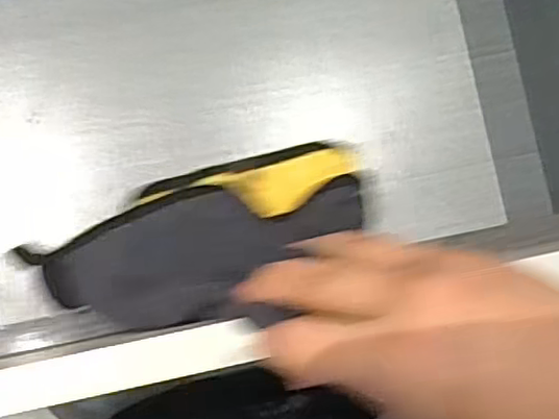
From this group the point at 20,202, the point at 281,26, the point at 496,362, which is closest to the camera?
the point at 496,362

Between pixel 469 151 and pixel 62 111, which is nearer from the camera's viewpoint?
pixel 62 111

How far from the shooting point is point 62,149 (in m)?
0.434

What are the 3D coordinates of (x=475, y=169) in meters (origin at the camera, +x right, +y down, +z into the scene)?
(0.137, -0.028, 0.487)

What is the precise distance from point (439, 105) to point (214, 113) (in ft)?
0.530

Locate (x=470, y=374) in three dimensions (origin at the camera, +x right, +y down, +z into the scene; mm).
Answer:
(56, 49, 200)

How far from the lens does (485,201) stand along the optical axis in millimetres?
486

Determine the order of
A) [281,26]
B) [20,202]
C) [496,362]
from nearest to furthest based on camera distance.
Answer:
[496,362], [20,202], [281,26]

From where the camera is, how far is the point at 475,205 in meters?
0.486

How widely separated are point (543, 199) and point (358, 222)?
232 mm

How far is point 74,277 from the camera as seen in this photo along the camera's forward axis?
337mm

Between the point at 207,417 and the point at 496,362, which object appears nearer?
the point at 496,362

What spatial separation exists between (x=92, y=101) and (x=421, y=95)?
0.232 metres

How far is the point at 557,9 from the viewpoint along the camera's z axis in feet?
1.515

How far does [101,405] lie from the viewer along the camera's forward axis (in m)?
0.652

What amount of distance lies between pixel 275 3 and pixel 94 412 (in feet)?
1.436

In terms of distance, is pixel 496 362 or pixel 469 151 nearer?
pixel 496 362

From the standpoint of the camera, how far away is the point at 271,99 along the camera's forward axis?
0.466 metres

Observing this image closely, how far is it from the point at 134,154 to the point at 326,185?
0.165m

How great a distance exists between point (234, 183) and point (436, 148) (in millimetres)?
205

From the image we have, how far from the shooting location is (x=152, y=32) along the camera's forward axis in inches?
17.75

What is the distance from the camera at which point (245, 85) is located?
0.463 metres

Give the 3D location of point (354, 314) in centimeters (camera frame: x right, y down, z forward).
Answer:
(2.4, 3.5, 22.0)
